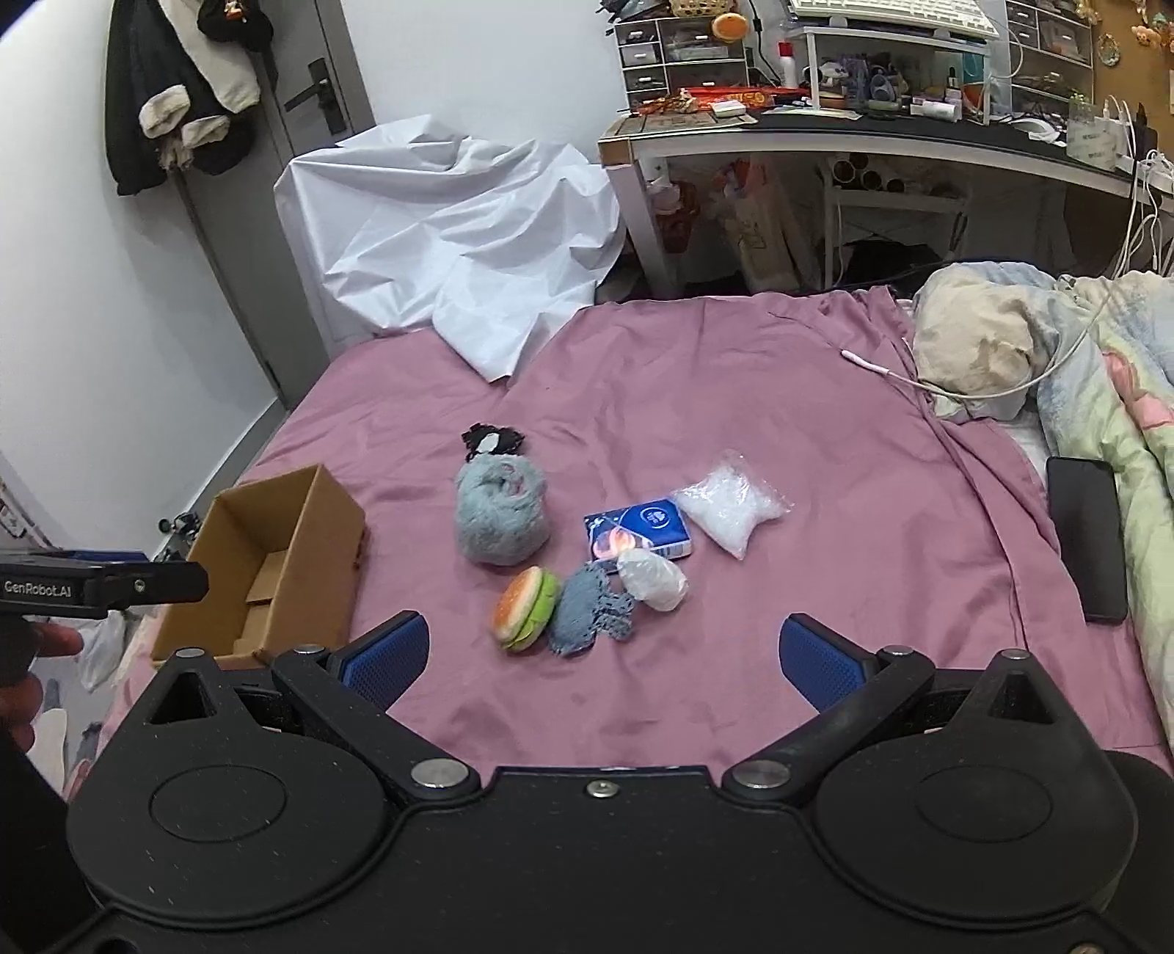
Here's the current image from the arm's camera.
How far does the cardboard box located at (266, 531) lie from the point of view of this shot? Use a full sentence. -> Along the camera's viewing axis, the cardboard box located at (266, 531) is 0.501 meters out.
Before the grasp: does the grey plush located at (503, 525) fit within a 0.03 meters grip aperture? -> no
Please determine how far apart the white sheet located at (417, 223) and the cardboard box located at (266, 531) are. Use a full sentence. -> The real-world distance between the white sheet located at (417, 223) and the cardboard box located at (266, 531) is approximately 0.650 meters.
